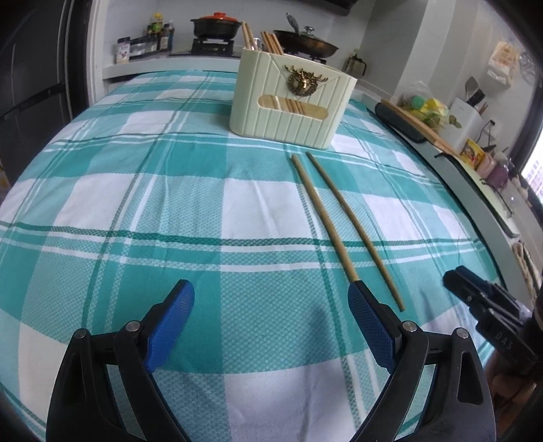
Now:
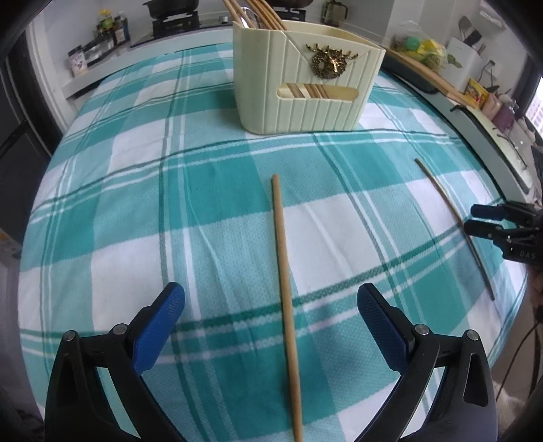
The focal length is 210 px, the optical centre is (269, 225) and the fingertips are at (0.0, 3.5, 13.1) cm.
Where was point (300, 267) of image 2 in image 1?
[231, 219]
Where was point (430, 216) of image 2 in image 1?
[383, 223]
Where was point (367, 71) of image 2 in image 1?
[336, 95]
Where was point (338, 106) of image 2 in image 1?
[309, 122]
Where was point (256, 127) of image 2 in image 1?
[237, 128]
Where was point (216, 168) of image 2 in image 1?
[196, 147]
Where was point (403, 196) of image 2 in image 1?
[355, 201]
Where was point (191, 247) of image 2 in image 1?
[153, 186]
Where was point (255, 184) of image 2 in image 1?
[220, 161]
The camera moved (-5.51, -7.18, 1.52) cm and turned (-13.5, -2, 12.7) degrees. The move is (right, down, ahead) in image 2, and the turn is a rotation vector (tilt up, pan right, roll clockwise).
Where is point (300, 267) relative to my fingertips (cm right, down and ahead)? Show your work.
Match in image 1: (231, 219)
Lens distortion: small
Without the rotation = (231, 219) rotated by (13.5, 2, -12.7) degrees = (231, 177)
Parallax in y = 177 − 267 = -90 px
Pixels from centre = 177 − 225 = -48 px
Depth = (focal length × move down − pixels from centre × move ahead) ÷ parallax = (210 × (-7.18) − (-48) × 1.52) ÷ (-90) = (-1507.8 − (-72.96)) ÷ (-90) = -1434.84 ÷ (-90) = 15.9 cm
Right of the camera = (x − centre x) × depth ÷ focal length = (300 − 269) × 15.9 ÷ 210 = 2.3 cm
Down from the camera = (y − centre y) × depth ÷ focal length = (267 − 225) × 15.9 ÷ 210 = 3.2 cm
Offset = (right, down, depth) − fingertips = (2.3, 3.2, 15.9) − (0.0, 3.5, 13.1) = (2.3, -0.3, 2.8) cm
Between the fingers? no
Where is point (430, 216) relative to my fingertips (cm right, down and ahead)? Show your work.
Match in image 1: (383, 223)
Lens distortion: significant, but it mostly cancels in the depth
Without the rotation = (383, 223) rotated by (13.5, 2, -12.7) degrees = (389, 144)
Parallax in y = 144 − 216 = -72 px
Pixels from centre = 144 − 225 = -81 px
Depth = (focal length × move down − pixels from centre × move ahead) ÷ parallax = (210 × (-7.18) − (-81) × 1.52) ÷ (-72) = (-1507.8 − (-123.12)) ÷ (-72) = -1384.68 ÷ (-72) = 19.2 cm
Right of the camera ≈ 18.8 cm
Down from the camera ≈ -1.1 cm
Offset = (right, down, depth) − fingertips = (18.8, -1.1, 19.2) − (0.0, 3.5, 13.1) = (18.8, -4.6, 6.1) cm
Between the fingers? no
